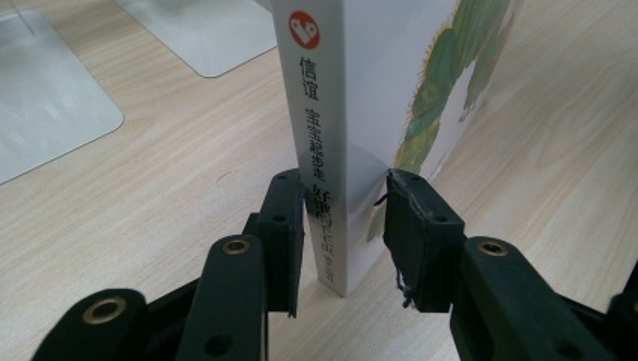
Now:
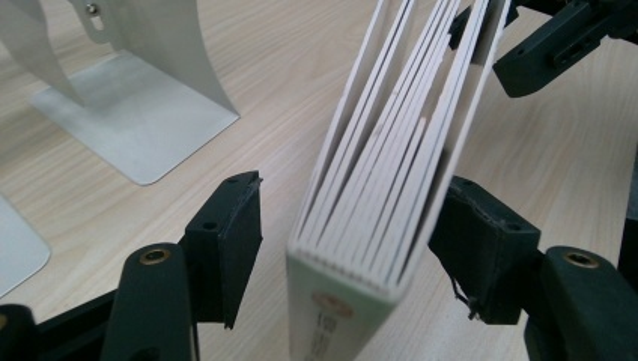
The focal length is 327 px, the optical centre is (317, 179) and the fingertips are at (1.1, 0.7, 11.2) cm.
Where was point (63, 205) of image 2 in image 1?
[136, 83]
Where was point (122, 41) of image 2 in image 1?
out of view
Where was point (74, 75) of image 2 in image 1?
out of view
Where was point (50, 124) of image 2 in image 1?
[126, 15]
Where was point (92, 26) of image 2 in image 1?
out of view
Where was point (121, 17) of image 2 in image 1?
out of view
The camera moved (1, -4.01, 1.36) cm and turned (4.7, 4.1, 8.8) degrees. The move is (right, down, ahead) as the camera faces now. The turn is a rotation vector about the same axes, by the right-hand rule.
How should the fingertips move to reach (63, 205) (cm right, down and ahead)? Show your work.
Same point in image 1: (136, 83)
Lens distortion: small
With the camera's turn undone = (136, 83) rotated by (-4.7, -4.1, -8.8) degrees = (97, 139)
Shift in y = 139 - 205 = -66 px
Pixels from centre = 139 - 179 = -40 px
Depth = (focal length * move down - pixels from centre * move ahead) / shift = (327 * (-4.01) - (-40) * 1.36) / (-66) = (-1311.27 - (-54.4)) / (-66) = -1256.87 / (-66) = 19.0 cm
Right of the camera ≈ -14.9 cm
Down from the camera ≈ 1.5 cm
From the fingertips = (right, down, depth) - fingertips = (-14.9, 1.5, 19.0) - (1.1, 0.7, 11.2) = (-16.0, 0.8, 7.8) cm
Is that point where the fingertips would close? no
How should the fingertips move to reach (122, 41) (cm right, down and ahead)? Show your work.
Same point in image 1: out of view, so can't triangulate
Depth by eye ≈ 27.4 cm
Right of the camera ≈ -16.5 cm
Down from the camera ≈ -11.8 cm
From the fingertips = (right, down, depth) - fingertips = (-16.5, -11.8, 27.4) - (1.1, 0.7, 11.2) = (-17.6, -12.5, 16.2) cm
Is that point where the fingertips would close? no
